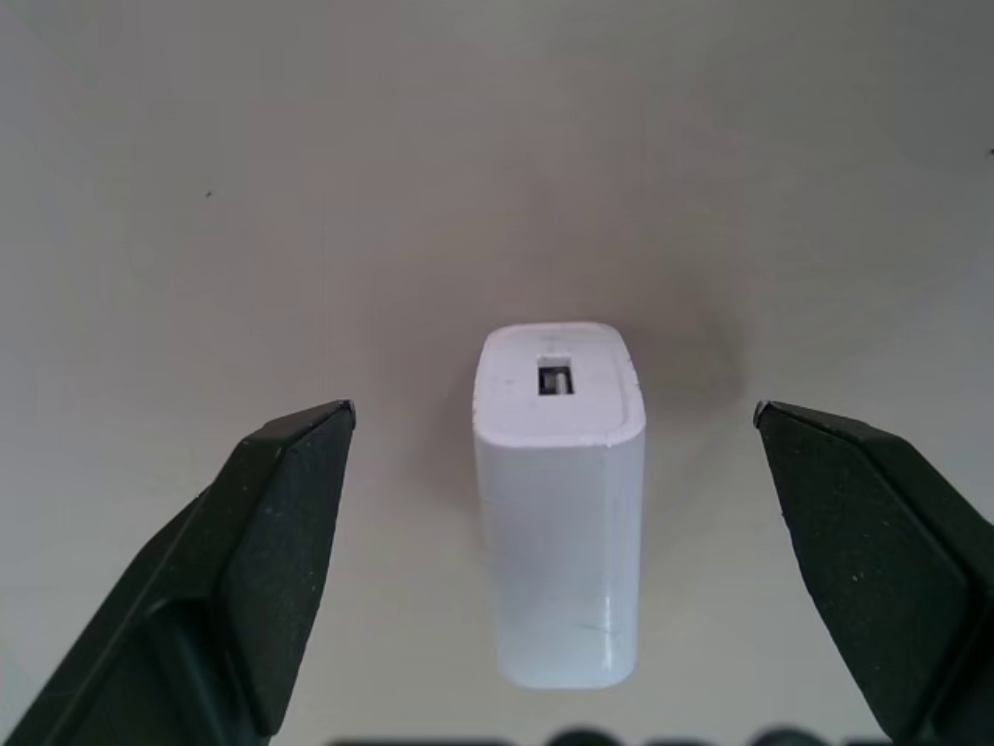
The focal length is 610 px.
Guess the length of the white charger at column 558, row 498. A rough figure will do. Approx. 6 centimetres
